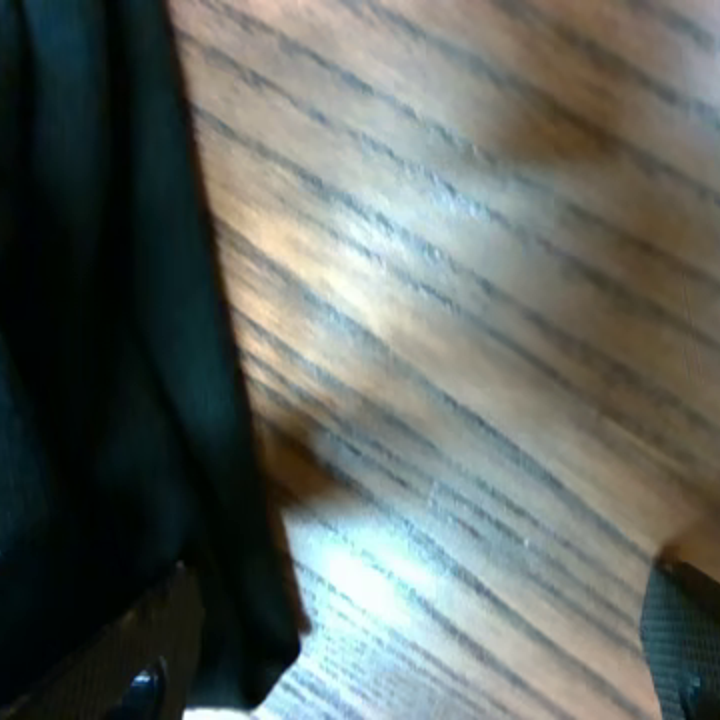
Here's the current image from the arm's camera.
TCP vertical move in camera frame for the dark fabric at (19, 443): Up.
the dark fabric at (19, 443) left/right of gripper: Left.
